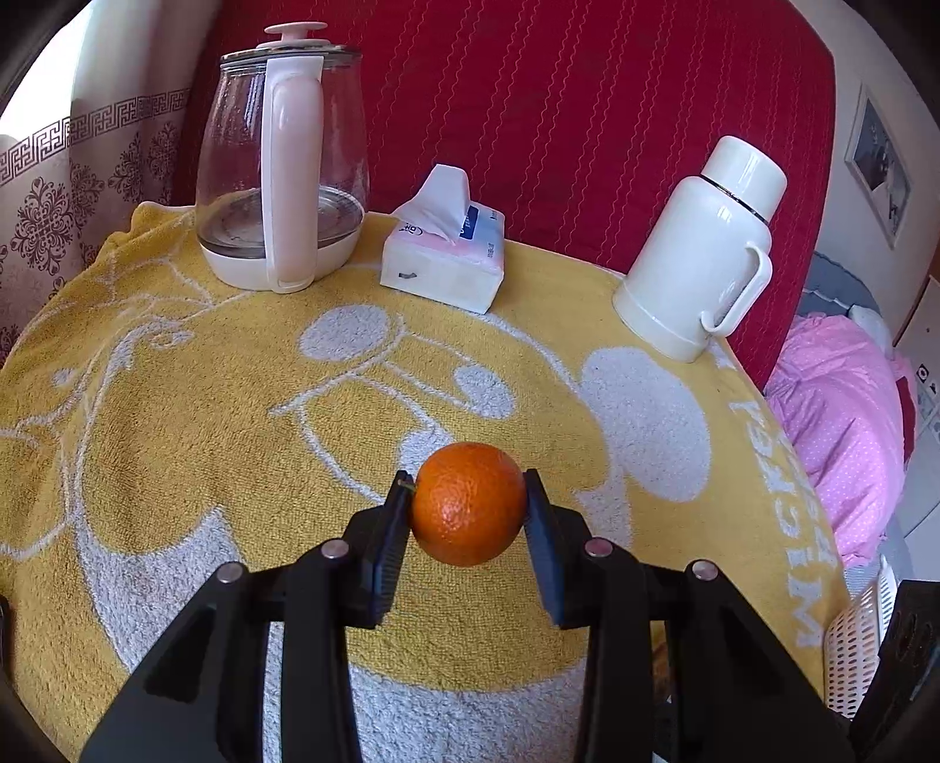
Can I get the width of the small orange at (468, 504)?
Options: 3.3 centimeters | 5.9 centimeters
3.3 centimeters

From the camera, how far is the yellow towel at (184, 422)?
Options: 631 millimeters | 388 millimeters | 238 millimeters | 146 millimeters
146 millimeters

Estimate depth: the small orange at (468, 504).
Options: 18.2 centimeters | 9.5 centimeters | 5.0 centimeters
9.5 centimeters

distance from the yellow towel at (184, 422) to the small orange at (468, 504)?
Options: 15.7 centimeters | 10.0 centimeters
15.7 centimeters

